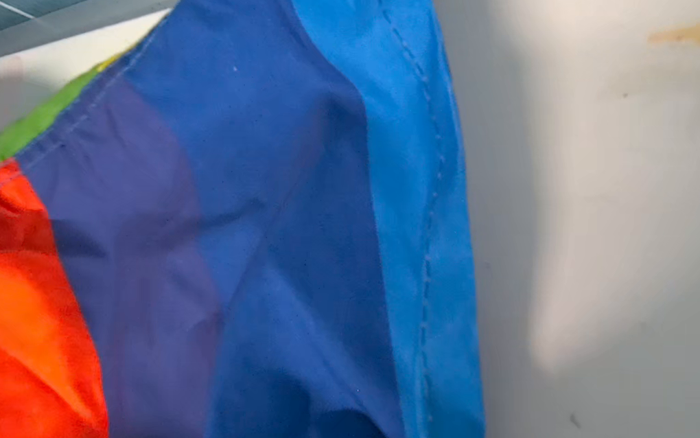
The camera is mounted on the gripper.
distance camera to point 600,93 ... 8.9 cm.
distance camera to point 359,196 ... 11.1 cm.
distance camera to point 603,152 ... 8.7 cm.
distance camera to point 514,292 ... 9.4 cm.
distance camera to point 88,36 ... 23.9 cm.
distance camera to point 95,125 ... 18.0 cm.
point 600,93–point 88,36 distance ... 23.0 cm.
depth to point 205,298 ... 13.5 cm.
